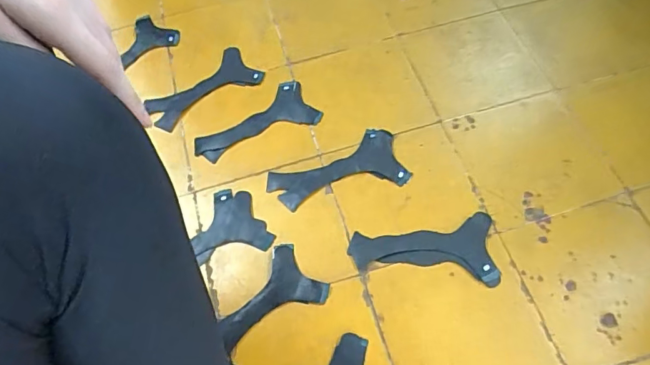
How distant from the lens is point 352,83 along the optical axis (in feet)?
2.507

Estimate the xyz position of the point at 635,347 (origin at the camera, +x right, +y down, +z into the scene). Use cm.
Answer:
(37.1, 19.7, 56.7)

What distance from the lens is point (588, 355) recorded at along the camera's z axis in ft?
1.863

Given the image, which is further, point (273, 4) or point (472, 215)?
point (273, 4)

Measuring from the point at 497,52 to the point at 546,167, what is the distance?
22.2cm

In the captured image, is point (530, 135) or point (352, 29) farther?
point (352, 29)

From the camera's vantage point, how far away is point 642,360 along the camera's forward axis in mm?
560

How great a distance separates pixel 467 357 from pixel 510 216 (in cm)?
20.1

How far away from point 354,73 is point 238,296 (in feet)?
1.300

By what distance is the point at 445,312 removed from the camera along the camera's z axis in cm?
60.2

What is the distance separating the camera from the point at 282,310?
613 mm

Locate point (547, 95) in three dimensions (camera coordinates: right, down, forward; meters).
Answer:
(0.344, -0.135, 0.735)

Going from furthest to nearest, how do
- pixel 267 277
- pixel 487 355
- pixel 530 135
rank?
pixel 530 135 → pixel 267 277 → pixel 487 355

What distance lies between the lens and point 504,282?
609 millimetres

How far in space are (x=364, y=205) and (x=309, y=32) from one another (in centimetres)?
32.8

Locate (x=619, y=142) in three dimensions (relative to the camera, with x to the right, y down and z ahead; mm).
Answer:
(429, -58, 690)

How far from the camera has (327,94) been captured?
0.756 meters

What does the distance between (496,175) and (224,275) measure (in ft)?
1.338

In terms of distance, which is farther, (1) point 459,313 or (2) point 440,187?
(2) point 440,187

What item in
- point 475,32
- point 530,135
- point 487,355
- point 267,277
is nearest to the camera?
point 487,355

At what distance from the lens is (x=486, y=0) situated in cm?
79.9

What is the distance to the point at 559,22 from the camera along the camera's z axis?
79.2cm
